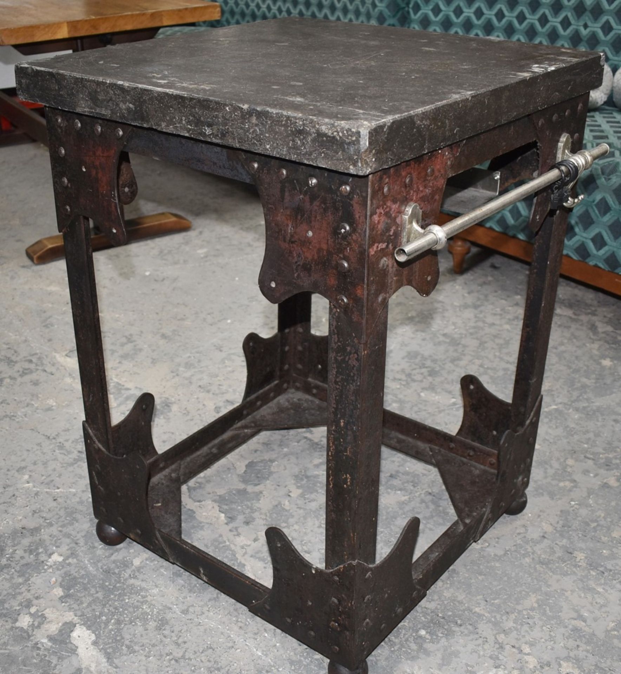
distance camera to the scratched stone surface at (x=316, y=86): 172.6 centimetres.
